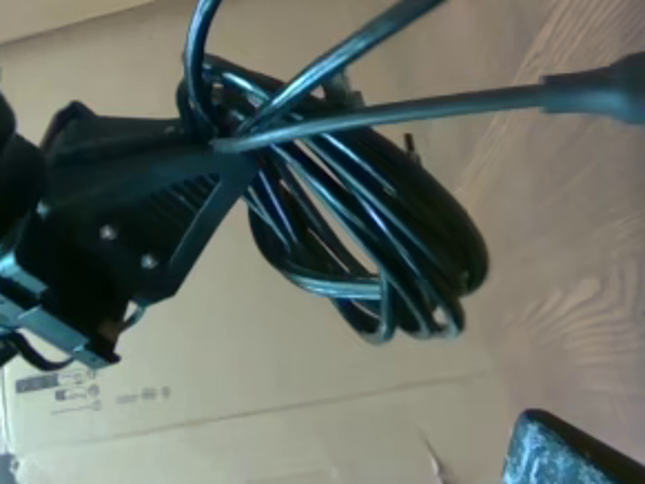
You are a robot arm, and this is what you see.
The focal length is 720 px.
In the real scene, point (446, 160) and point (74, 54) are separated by 23 in, point to point.
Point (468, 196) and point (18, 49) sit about 28 in from each other.
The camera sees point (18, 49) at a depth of 42 in.
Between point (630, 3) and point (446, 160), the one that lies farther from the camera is point (446, 160).
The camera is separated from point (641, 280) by 19 in.
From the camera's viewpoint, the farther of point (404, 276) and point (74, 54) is point (74, 54).
